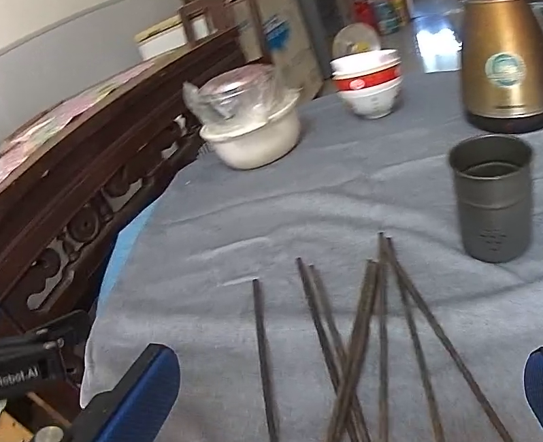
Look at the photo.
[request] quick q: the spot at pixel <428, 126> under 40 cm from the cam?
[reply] Nope.
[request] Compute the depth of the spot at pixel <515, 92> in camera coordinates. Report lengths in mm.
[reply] 488 mm.
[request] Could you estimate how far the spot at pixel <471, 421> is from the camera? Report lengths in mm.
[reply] 255 mm.
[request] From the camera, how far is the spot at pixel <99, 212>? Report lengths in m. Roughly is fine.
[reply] 0.68 m.
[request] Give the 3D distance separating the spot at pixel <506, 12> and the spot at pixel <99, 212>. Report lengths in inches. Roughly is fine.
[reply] 28 in.
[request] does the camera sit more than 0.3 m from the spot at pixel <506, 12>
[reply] Yep.
